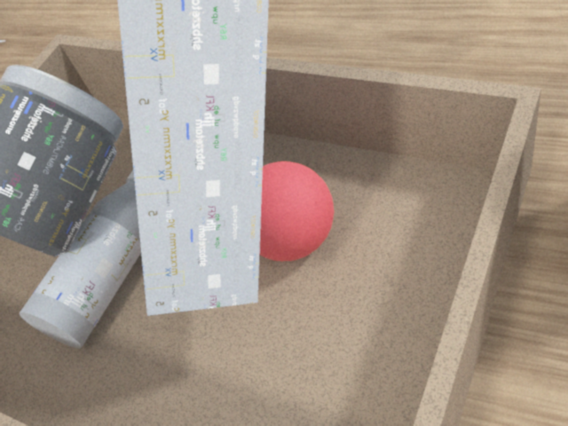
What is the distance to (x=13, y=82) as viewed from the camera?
386 millimetres

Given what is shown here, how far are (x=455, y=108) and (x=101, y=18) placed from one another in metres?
0.45

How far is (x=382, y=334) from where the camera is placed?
0.39m

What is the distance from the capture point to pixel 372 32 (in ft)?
1.86

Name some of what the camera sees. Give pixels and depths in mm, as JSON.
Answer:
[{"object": "bottle", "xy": [88, 270], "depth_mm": 419}, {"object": "ball", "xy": [293, 211], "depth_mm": 388}]

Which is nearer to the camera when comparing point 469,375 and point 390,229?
point 469,375

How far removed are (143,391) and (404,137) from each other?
25.0 centimetres

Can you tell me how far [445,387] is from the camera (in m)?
0.29

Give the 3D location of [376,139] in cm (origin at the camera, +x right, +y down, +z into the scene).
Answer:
(6.9, -5.5, 46.7)

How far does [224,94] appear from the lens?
0.28 m

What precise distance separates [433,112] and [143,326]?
0.806ft

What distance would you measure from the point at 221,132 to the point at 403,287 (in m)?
0.18

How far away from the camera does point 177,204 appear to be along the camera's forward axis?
30.2 cm

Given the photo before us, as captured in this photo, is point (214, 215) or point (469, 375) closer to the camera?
point (214, 215)

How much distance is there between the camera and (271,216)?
1.276 feet

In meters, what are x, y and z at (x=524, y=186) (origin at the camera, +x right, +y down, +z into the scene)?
(0.162, -0.018, 0.421)

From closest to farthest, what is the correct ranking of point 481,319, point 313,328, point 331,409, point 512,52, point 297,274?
point 481,319
point 331,409
point 313,328
point 297,274
point 512,52

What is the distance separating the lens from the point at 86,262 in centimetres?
42.1
